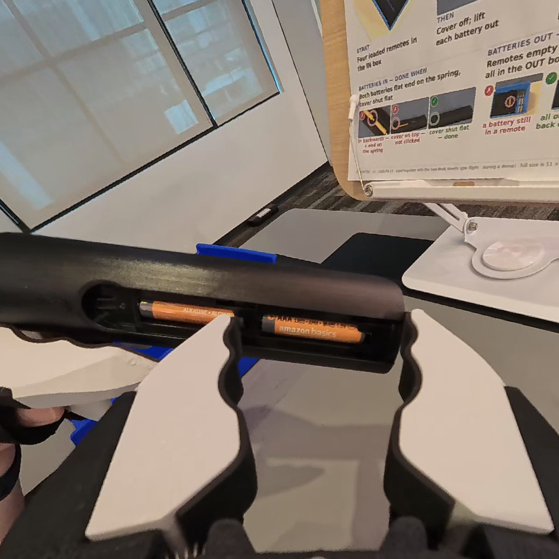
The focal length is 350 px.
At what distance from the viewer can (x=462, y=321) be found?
0.357 m

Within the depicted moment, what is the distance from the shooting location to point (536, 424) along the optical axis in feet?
0.225

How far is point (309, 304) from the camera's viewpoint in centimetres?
13.7

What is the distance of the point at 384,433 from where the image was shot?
0.289 meters

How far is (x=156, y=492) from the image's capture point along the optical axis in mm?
64

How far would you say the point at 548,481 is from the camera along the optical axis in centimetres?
5.6

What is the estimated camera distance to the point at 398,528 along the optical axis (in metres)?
0.051

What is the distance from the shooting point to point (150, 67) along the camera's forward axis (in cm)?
287.1

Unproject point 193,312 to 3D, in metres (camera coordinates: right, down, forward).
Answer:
(-0.033, 0.016, 0.146)

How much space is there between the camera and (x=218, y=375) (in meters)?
0.095
